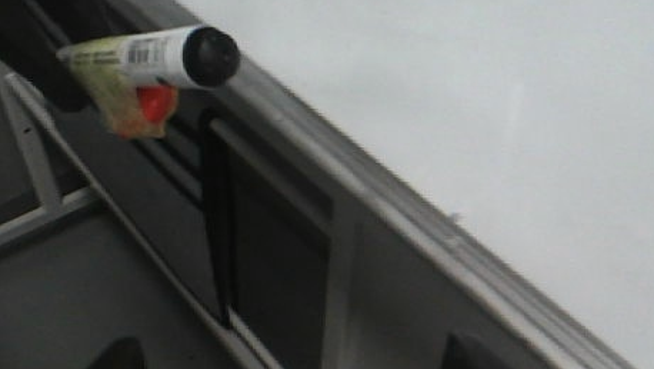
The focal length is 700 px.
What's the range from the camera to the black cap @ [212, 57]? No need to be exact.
19 centimetres.
